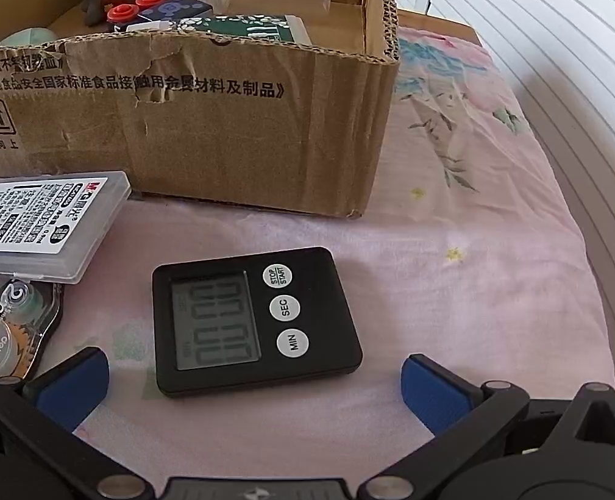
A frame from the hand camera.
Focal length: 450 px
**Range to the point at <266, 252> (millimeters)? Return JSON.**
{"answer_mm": 179}

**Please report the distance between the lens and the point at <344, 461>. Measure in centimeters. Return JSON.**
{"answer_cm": 13.2}

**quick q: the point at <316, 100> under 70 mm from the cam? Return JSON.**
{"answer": false}

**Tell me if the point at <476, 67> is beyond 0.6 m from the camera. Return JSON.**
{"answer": false}

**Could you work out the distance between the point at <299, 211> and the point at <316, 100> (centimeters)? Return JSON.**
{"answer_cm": 5.5}

